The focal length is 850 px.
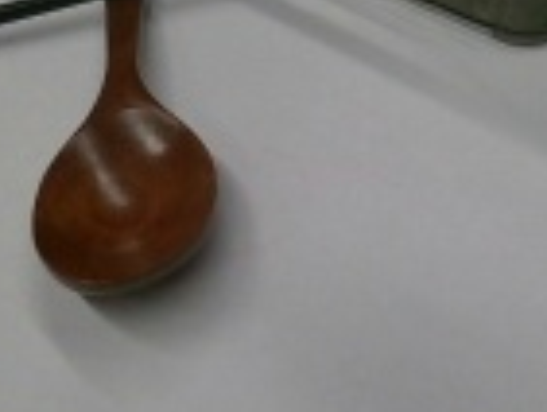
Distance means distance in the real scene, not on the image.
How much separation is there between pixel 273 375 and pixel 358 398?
17mm

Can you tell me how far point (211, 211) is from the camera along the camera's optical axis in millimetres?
179

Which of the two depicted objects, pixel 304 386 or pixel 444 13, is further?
pixel 444 13

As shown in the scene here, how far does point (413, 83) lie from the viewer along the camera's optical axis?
0.737ft

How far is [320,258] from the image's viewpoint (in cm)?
18.3

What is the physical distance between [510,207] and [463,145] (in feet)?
0.078

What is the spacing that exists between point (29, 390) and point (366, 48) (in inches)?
5.17

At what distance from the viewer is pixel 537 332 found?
16.1cm

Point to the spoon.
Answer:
[122, 180]

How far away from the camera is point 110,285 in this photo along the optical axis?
16.5 centimetres

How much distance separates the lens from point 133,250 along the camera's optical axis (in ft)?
0.547

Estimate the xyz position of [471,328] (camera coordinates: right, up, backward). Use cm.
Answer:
(3.9, -2.4, -16.4)

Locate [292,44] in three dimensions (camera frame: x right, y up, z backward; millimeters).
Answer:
(6, 45, -245)

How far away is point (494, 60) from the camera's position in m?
0.228

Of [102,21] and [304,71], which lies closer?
[304,71]

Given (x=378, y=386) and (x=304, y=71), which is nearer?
(x=378, y=386)

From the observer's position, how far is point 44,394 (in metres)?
0.165

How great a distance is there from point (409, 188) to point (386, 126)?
24 millimetres
